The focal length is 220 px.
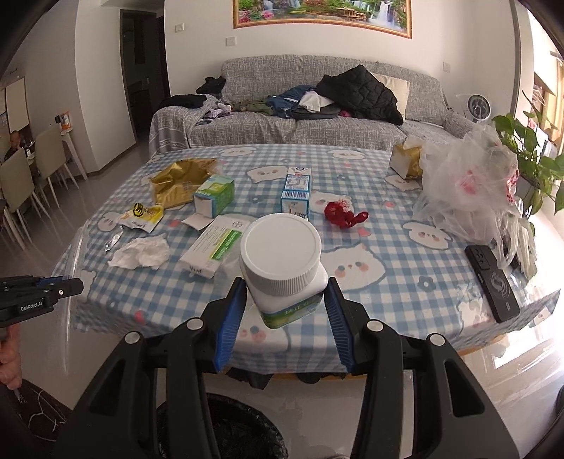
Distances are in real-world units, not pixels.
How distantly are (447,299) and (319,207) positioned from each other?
11.03 inches

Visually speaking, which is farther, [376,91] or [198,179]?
[376,91]

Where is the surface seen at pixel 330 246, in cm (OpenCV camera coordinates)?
(6.7, 2.5, 33.0)

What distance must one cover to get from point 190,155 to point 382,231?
60.7 cm

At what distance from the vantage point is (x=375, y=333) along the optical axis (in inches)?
2.71

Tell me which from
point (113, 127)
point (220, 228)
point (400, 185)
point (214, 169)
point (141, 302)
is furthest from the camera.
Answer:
point (113, 127)

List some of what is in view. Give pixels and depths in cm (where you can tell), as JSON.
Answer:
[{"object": "crinkly black bag", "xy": [219, 427]}, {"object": "thin translucent plastic bag", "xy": [469, 191], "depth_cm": 30.6}, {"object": "squat white pill bottle", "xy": [282, 261], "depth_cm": 9.0}]

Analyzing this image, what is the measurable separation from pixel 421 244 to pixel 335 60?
1.688 m

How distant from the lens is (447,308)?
0.759ft

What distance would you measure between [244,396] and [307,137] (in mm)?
1178

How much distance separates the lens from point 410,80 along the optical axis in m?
1.270

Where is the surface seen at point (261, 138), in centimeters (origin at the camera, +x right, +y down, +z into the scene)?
(-14.3, -50.1, 111.0)

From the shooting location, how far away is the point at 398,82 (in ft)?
4.041

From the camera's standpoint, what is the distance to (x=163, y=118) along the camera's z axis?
103.5 cm

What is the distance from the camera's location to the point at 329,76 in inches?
46.94

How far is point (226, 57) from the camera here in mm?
1412

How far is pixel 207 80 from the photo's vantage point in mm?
1515

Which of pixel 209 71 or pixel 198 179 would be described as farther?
pixel 209 71
